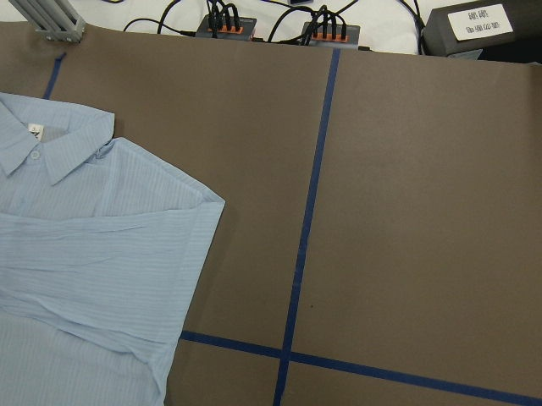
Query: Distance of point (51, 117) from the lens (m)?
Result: about 0.551 m
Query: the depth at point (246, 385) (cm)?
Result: about 43.1 cm
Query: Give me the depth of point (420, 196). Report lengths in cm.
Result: about 46.9 cm
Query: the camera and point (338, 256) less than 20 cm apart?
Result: nope
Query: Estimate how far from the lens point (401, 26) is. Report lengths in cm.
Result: about 65.0 cm
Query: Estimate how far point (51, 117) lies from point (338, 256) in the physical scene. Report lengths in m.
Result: about 0.439 m
